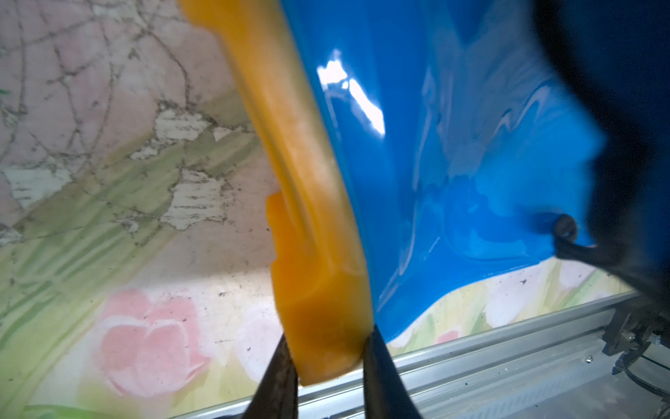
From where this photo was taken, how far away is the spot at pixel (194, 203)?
around 4.2 inches

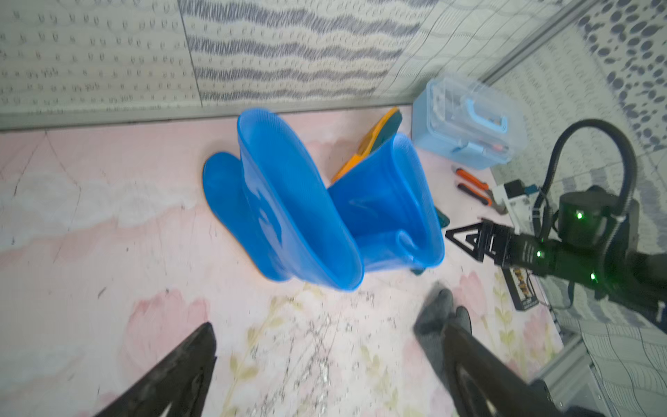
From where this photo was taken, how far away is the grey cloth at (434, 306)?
around 19.6 inches

